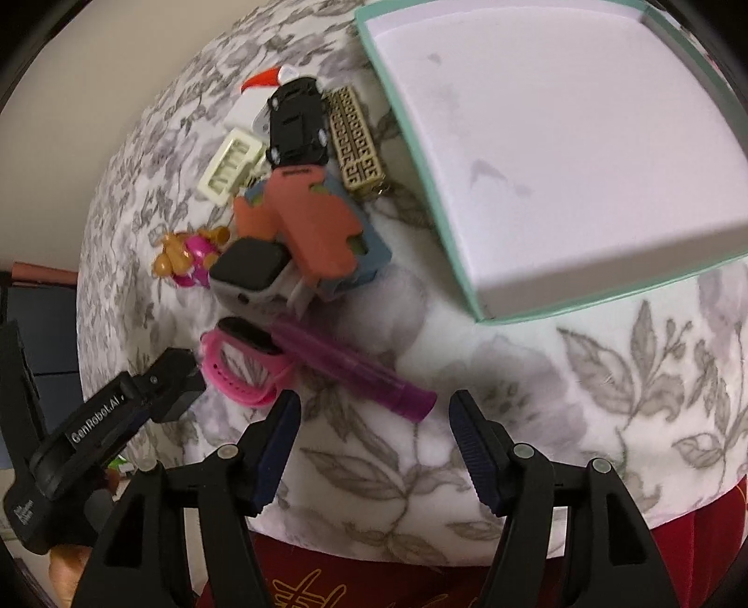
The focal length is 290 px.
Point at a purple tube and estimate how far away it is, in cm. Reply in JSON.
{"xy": [364, 376], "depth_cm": 11.8}
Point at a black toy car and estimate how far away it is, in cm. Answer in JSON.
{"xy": [299, 138], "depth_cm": 12.8}
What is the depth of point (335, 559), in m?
0.14
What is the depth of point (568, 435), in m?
0.10
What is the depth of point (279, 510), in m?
0.16
